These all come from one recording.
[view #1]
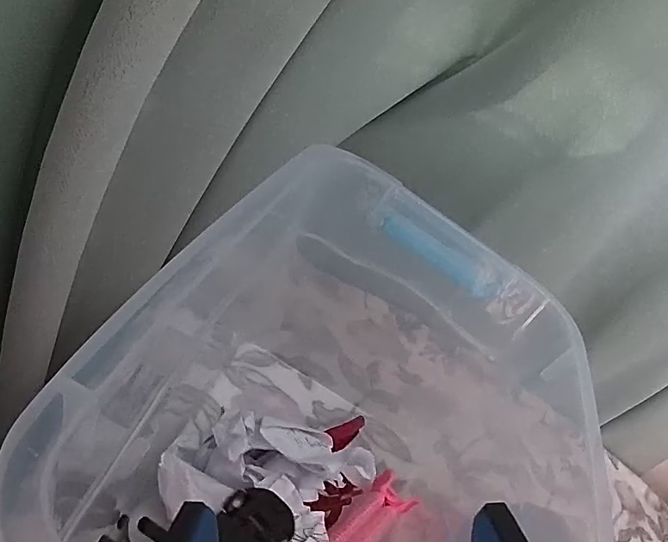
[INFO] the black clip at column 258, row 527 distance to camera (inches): 8.4
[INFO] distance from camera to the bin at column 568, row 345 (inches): 11.7
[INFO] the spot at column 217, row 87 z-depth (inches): 11.8
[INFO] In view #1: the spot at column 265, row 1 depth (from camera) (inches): 10.5
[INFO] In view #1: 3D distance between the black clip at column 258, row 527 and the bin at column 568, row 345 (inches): 8.2
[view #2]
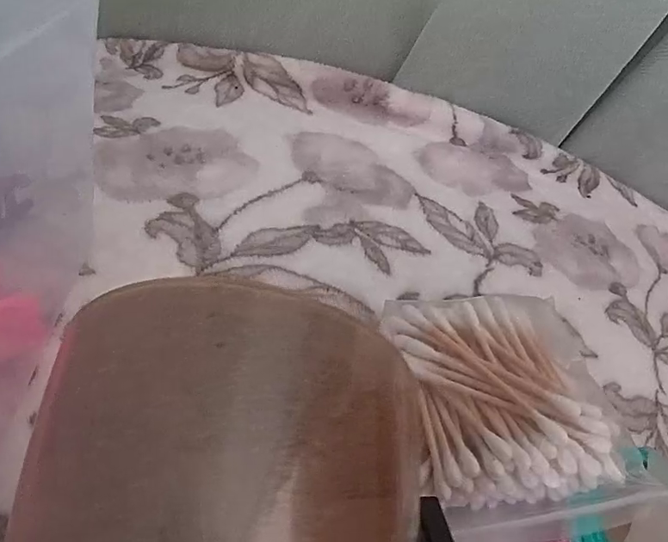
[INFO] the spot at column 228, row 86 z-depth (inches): 10.8
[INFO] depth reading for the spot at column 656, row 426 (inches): 7.7
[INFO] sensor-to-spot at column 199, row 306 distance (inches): 3.4
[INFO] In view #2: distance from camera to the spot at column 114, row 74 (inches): 10.4
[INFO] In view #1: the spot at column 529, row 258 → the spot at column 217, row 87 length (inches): 11.2
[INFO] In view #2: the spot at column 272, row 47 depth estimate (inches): 11.0
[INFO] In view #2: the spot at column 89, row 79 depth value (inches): 5.3
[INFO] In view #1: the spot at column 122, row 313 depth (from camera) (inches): 5.7
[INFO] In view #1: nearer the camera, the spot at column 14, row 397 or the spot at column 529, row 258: spot at column 14, row 397
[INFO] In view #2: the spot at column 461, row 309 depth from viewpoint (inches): 6.7
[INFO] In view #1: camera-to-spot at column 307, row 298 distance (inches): 16.4
